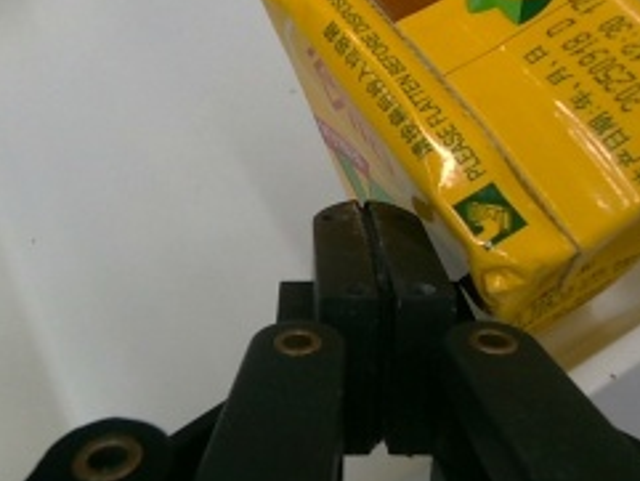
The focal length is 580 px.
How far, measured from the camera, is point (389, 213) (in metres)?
0.099

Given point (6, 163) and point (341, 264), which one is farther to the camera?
point (6, 163)

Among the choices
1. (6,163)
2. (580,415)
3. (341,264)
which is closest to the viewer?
(580,415)

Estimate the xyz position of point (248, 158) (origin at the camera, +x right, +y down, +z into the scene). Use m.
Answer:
(-0.025, -0.029, 0.203)

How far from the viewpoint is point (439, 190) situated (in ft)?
0.319

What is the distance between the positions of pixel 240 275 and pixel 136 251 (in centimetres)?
4.1

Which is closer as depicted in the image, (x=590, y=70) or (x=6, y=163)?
(x=590, y=70)

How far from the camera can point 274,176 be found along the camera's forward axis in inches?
7.82

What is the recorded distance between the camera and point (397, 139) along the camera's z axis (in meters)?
0.102

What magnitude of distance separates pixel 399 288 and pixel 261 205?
0.124m

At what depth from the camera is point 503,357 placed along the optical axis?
2.79 inches

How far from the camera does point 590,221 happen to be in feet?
0.296

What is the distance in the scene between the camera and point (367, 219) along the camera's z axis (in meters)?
0.101

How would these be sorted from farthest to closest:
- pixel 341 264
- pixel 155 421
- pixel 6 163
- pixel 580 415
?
1. pixel 6 163
2. pixel 155 421
3. pixel 341 264
4. pixel 580 415

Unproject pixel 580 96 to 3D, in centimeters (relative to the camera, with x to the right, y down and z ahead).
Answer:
(4.4, -2.4, 9.6)

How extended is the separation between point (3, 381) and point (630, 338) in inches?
7.13

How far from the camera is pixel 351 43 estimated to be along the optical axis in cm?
10.9

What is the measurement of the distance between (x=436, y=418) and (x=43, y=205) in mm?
190

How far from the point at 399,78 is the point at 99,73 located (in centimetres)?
17.0

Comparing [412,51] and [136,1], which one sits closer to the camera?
[412,51]

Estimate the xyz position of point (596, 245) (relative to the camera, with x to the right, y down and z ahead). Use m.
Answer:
(0.044, 0.001, 0.091)

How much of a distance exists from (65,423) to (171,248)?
2.62 inches

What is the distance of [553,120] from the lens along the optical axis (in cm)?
9.6
